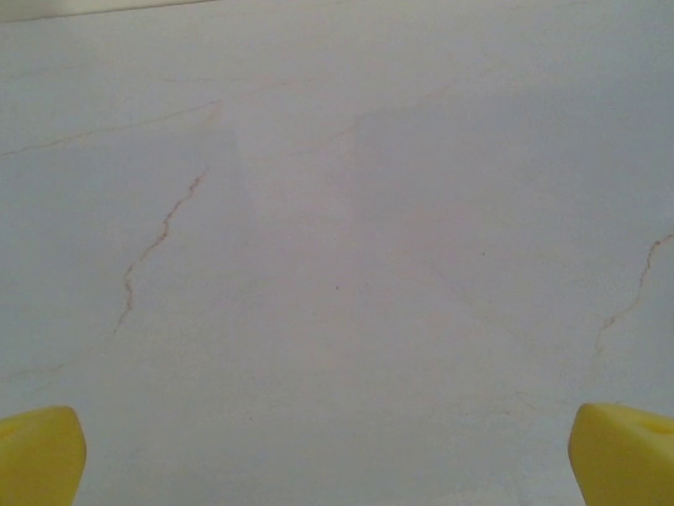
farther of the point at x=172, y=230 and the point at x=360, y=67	the point at x=360, y=67
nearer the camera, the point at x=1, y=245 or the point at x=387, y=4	the point at x=1, y=245
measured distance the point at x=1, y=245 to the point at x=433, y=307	7.9 in
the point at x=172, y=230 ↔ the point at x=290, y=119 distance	3.9 in
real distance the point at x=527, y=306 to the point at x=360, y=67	7.6 in
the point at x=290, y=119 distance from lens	10.9 in
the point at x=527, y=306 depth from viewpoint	7.4 in
